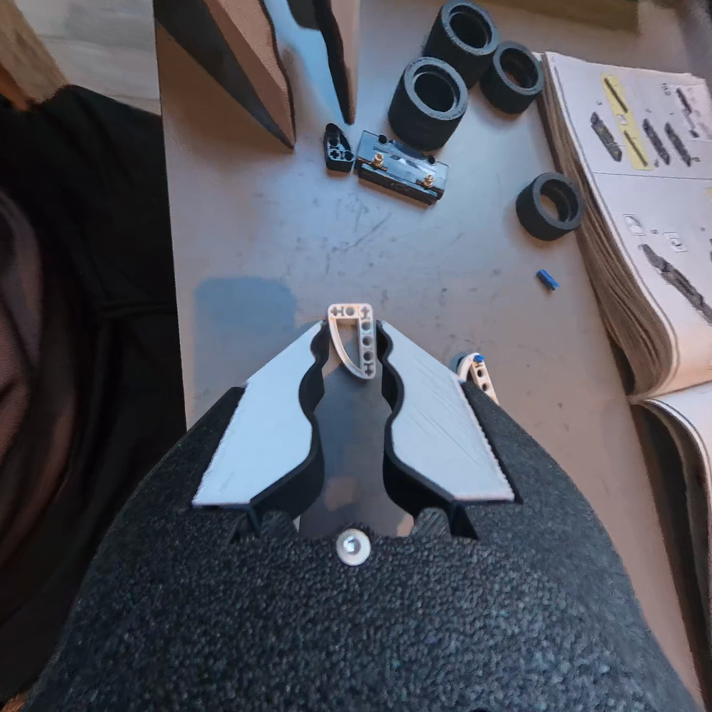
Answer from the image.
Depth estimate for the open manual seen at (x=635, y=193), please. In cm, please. 21.2 cm
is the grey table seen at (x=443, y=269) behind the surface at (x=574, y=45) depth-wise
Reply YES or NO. NO
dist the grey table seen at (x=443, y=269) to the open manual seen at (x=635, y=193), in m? 0.161 m
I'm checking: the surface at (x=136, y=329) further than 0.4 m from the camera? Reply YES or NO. NO
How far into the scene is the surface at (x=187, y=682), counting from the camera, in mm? 38 mm
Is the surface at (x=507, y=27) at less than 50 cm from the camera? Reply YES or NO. YES
